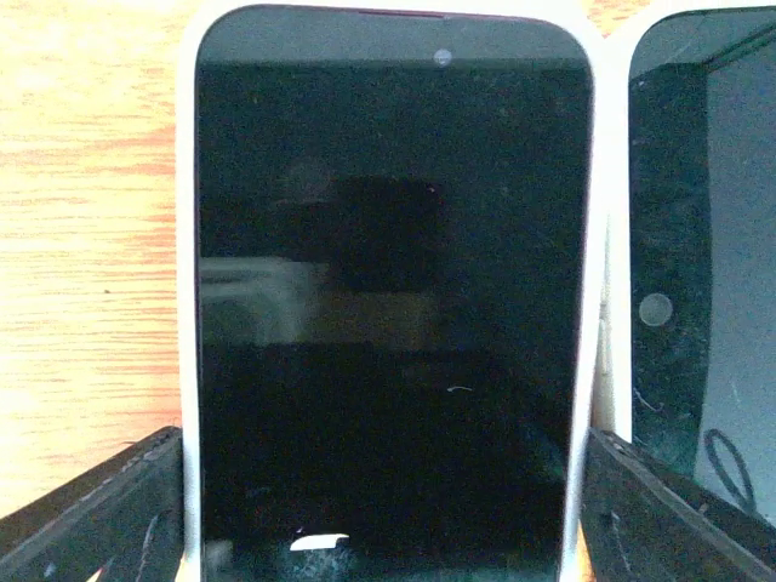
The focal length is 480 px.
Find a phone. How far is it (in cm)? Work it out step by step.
Position in the image: (383, 160)
Endpoints: (180, 292), (597, 292)
Apparent size = 597 - 180 = 417 px
True size ≈ 7.6 cm
Distance from the camera = focal length * true size / apparent size = 480 * 7.6 / 417 = 8.7 cm
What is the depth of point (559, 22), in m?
0.083
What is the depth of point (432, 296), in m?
0.087
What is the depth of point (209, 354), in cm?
8.5
